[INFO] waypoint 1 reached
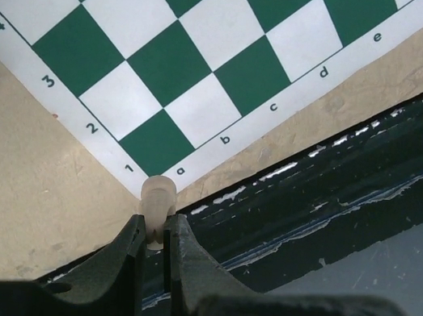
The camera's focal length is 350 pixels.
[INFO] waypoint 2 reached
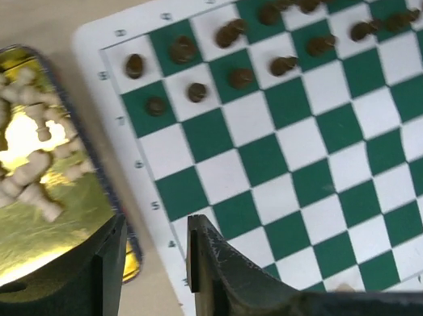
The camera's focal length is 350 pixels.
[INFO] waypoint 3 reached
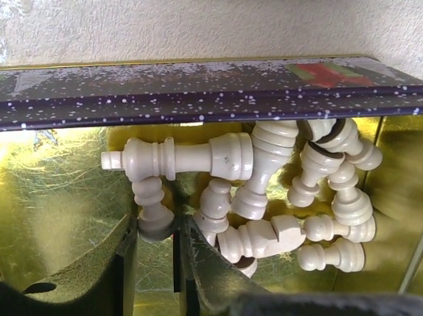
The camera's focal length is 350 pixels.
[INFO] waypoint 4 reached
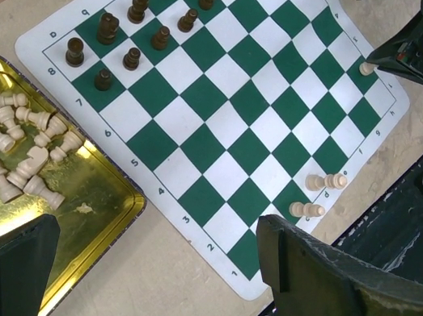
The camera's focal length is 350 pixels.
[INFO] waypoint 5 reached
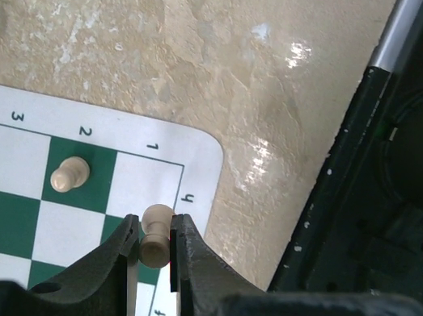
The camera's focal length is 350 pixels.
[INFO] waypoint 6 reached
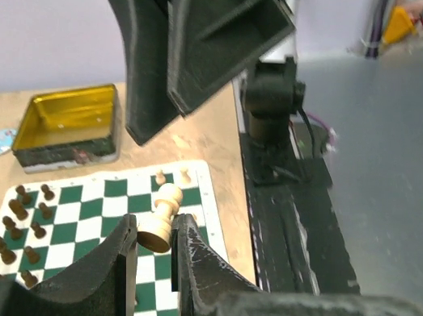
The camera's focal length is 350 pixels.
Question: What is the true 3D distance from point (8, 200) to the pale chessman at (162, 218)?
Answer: ~50.2 centimeters

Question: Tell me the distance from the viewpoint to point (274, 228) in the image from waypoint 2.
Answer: ~31.0 centimeters

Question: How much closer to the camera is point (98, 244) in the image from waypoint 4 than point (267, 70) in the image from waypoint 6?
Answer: 20.4 centimeters

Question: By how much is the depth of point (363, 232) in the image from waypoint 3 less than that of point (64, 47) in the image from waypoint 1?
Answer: 3.3 centimeters

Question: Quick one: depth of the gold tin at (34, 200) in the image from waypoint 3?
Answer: ~14.0 centimeters

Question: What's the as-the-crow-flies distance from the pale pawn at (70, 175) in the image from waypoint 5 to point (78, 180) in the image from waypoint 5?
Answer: ~1.1 centimeters

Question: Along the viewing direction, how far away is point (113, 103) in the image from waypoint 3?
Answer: ~8.2 centimeters

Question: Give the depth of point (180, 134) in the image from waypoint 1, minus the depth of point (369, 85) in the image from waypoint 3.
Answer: 13.0 centimeters

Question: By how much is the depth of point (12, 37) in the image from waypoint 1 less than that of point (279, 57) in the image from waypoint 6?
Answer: 31.4 centimeters

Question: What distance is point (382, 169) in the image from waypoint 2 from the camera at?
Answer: ~32.8 centimeters

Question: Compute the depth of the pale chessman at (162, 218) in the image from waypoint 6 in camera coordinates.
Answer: ~13.2 centimeters

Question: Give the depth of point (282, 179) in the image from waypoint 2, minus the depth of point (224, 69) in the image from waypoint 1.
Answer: 9.4 centimeters

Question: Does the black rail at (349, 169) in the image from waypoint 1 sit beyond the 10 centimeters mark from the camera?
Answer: Yes

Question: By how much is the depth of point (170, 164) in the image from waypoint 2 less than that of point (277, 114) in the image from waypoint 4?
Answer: 10.5 centimeters

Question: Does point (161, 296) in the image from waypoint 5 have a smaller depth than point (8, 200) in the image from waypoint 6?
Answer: Yes

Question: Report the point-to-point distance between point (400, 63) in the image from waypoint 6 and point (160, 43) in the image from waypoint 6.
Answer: ~70.9 centimeters

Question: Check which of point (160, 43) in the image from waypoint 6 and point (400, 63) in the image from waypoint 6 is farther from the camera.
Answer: Point (400, 63) in the image from waypoint 6

